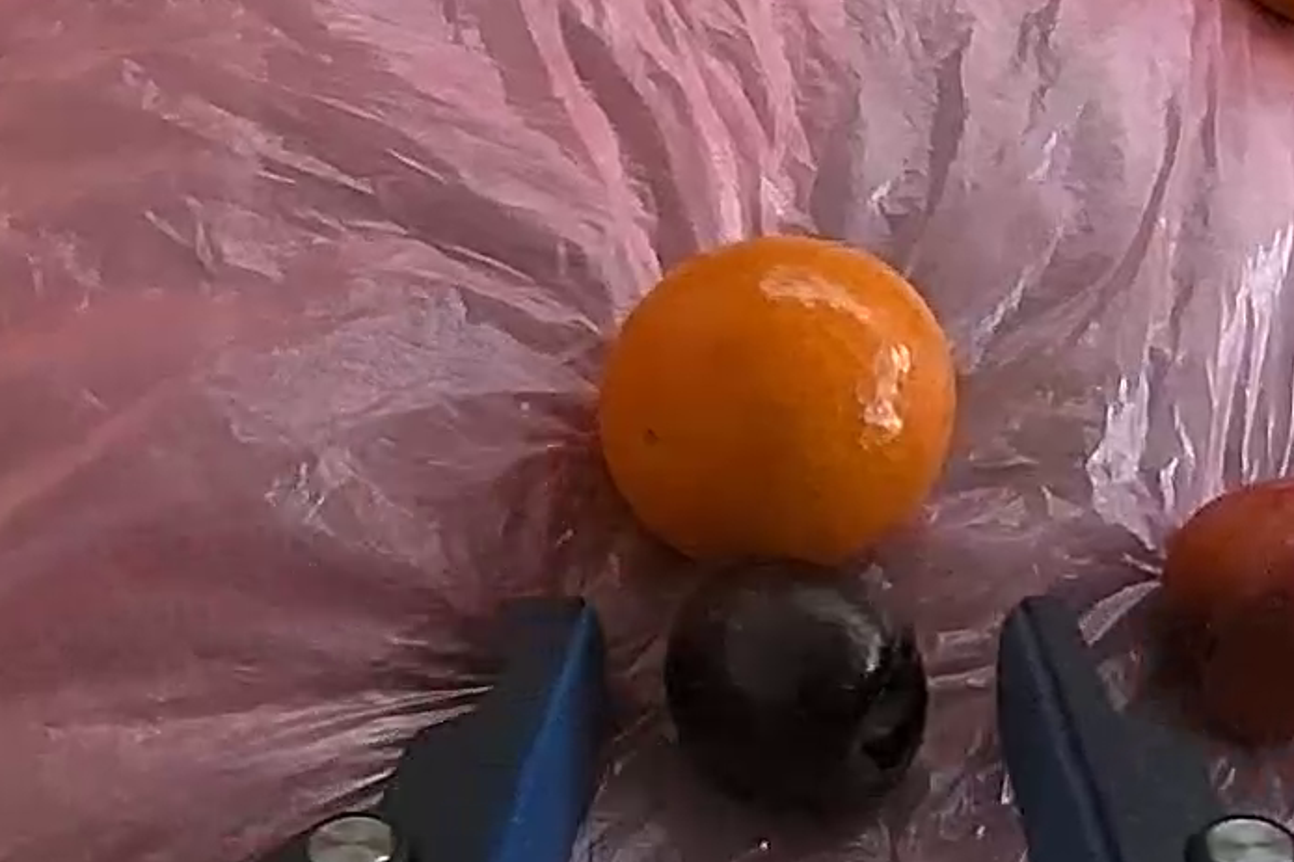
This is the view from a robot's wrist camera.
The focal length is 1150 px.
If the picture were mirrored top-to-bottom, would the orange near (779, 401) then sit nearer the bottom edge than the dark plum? yes
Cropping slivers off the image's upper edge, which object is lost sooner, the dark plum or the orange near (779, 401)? the orange
